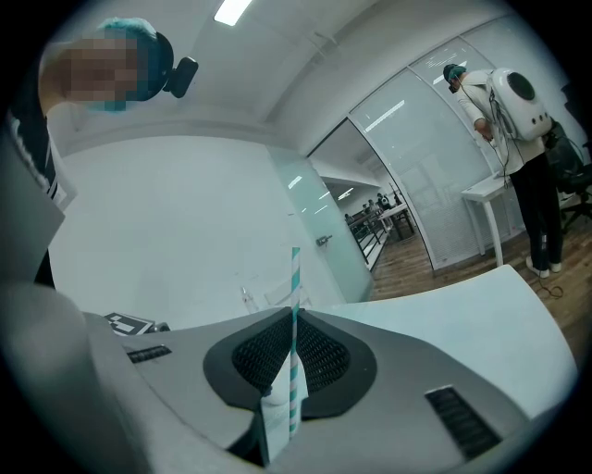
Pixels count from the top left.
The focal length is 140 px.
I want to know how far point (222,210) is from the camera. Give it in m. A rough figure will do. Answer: 0.99
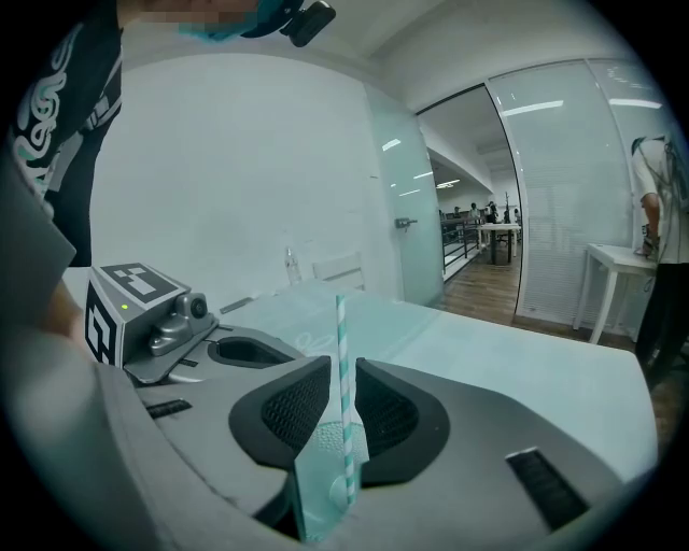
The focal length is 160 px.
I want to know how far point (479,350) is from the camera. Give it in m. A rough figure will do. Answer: 0.21
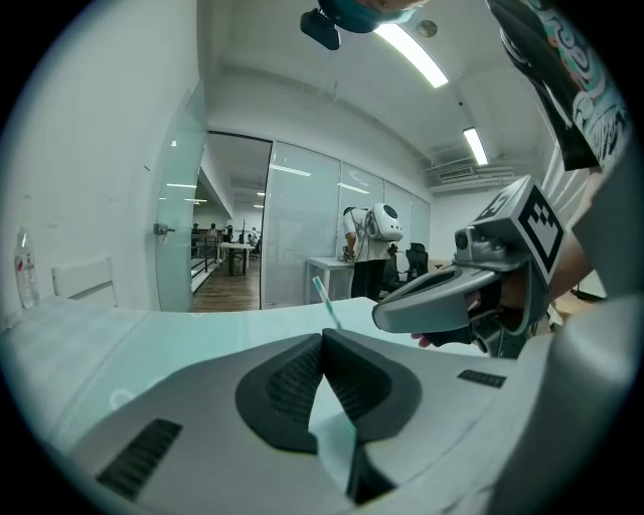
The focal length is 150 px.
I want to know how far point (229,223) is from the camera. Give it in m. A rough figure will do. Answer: 3.44
